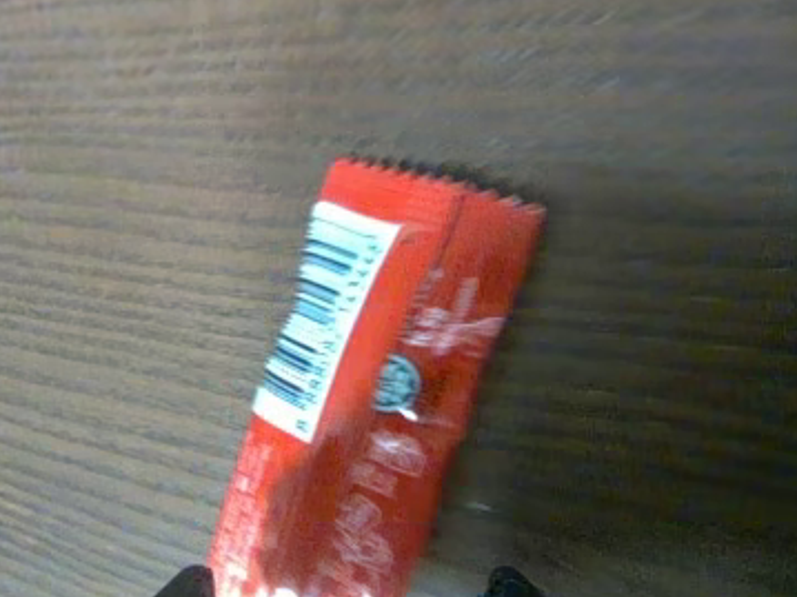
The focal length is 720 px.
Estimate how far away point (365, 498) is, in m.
0.101
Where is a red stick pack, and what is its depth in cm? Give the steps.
Location: (416, 256)
Edges: (250, 432), (436, 497)
Size in pixels = sqrt((436 - 250)**2 + (497 - 432)**2) = 197 px
Actual size ~ 2.9 cm
Distance from the camera = focal length * actual size / size in pixels = 720 * 2.9 / 197 = 10.6 cm
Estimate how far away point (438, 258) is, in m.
0.097
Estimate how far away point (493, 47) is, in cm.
9.8
